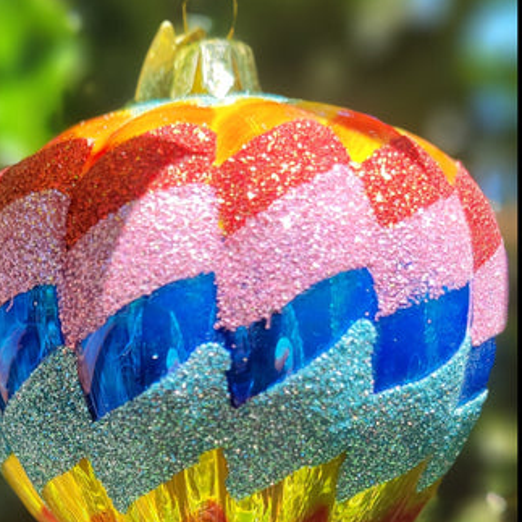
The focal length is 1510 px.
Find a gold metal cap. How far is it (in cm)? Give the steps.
Location: (196, 67)
Endpoints: (141, 70), (254, 65)
Size in pixels = √((254 − 141)² + (70 − 65)²) = 113 px
True size ≈ 1.8 cm
Distance = focal length × true size / size in pixels = 1510 × 1.8 / 113 = 24.1 cm
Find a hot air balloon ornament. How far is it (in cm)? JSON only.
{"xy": [225, 372], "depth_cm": 20.7}
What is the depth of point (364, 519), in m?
0.226
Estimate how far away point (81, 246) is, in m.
0.211
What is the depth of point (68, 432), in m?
0.217
